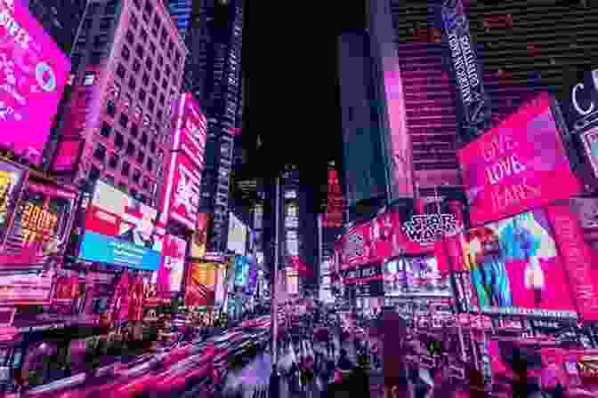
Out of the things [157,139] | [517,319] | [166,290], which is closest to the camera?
[517,319]

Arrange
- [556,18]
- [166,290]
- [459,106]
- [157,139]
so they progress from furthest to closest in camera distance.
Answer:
1. [556,18]
2. [157,139]
3. [166,290]
4. [459,106]

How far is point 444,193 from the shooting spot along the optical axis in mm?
51562

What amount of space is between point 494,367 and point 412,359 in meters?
3.42

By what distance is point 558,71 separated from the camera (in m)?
49.0

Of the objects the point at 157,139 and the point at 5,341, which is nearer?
the point at 5,341

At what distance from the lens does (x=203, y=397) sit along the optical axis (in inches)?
348

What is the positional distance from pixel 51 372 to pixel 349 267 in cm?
5374

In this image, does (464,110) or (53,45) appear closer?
(464,110)

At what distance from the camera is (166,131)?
137ft

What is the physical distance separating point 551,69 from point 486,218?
195 feet

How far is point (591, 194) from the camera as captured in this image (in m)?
10.1

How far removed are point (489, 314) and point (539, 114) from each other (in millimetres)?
9562

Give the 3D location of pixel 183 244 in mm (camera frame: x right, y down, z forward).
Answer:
(-16931, 6733, 38000)

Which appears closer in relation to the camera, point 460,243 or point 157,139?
point 460,243

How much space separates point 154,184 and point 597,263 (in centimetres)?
4452

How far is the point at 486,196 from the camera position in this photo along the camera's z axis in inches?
481

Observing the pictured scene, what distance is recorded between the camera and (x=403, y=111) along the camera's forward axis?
54.3 meters

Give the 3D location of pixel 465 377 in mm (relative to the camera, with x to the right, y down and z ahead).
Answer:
(4969, 5314, 7703)

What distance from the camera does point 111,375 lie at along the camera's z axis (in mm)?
12391

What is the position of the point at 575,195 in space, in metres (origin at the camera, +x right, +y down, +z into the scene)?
(9.98, -0.11, 9.34)

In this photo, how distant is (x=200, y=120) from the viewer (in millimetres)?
41156

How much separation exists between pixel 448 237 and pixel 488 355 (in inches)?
348
